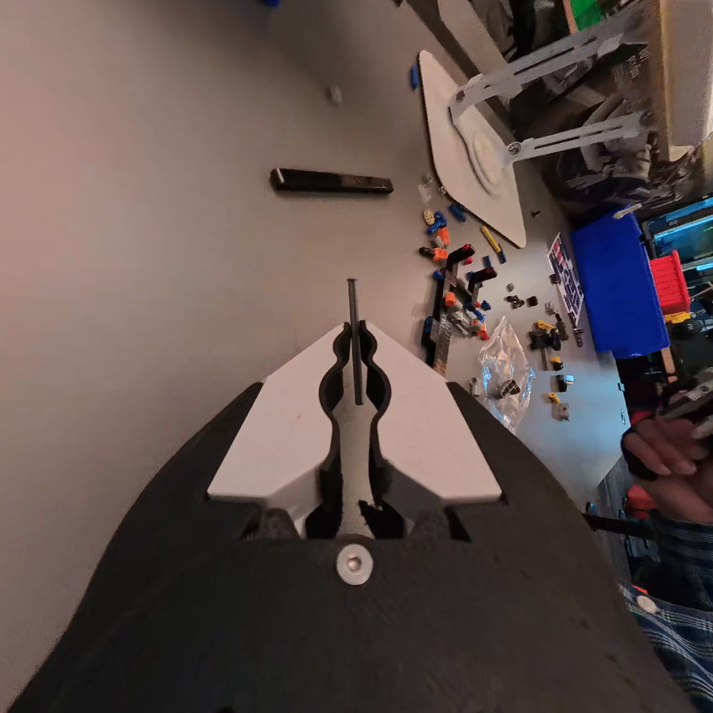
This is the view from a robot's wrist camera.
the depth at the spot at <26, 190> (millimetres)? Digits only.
95
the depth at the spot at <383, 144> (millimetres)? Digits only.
236
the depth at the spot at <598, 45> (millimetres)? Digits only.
224
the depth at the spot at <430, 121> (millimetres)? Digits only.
287
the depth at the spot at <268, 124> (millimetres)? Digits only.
163
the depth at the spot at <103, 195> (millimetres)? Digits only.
108
